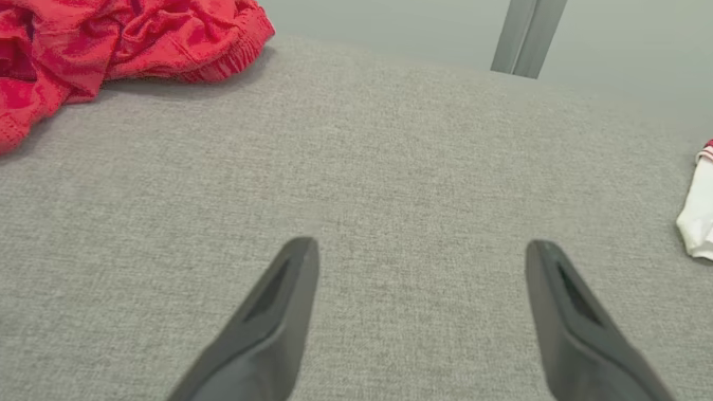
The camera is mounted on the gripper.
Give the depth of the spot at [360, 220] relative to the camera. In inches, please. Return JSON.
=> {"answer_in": 9.7}
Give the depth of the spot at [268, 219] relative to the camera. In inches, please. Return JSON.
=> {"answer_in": 9.5}
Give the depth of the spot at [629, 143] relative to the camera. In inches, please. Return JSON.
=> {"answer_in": 14.0}
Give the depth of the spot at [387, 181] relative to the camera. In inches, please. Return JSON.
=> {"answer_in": 10.8}
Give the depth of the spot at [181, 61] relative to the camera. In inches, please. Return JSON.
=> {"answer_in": 11.9}
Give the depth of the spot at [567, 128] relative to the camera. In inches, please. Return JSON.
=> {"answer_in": 14.2}
